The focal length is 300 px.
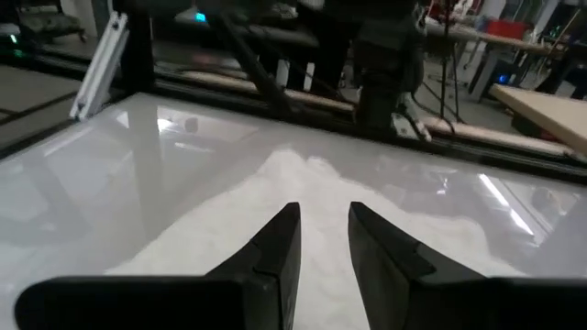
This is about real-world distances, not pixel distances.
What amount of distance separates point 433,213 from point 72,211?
0.343m

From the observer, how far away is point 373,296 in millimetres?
79

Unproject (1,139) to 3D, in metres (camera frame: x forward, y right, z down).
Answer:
(0.310, -0.308, -0.028)

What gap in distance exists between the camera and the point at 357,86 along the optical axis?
0.442 meters

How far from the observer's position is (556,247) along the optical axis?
0.303 metres

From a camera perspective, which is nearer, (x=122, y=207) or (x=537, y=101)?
(x=122, y=207)

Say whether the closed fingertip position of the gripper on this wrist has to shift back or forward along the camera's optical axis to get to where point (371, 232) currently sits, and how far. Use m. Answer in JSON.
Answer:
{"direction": "back", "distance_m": 0.029}

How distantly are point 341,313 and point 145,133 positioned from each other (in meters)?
0.310

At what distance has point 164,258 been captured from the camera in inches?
8.53

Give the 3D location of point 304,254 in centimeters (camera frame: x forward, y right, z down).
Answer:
(24.2, 0.8, 7.2)

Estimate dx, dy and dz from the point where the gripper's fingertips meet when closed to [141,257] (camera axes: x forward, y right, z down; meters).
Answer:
(0.105, -0.121, 0.047)

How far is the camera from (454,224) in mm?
313

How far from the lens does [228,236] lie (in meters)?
0.245

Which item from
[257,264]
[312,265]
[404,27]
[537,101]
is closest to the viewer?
[257,264]

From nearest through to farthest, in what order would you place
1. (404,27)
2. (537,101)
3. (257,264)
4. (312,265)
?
(257,264)
(312,265)
(404,27)
(537,101)

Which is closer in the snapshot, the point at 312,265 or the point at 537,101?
the point at 312,265

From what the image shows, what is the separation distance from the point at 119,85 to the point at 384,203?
0.426 m

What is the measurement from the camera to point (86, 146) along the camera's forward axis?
0.326m

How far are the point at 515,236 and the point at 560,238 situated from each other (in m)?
0.055

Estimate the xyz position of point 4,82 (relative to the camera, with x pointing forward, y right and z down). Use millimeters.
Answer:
(426, -419, -122)

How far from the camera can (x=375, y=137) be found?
1.490 ft

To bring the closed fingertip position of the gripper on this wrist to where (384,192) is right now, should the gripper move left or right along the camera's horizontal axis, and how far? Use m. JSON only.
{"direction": "right", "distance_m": 0.093}

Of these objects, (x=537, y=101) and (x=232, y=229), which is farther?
(x=537, y=101)

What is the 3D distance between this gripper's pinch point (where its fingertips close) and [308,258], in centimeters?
14.2

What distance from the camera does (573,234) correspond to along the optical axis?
0.329 meters

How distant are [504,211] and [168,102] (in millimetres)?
483

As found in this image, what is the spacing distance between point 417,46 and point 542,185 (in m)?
0.272
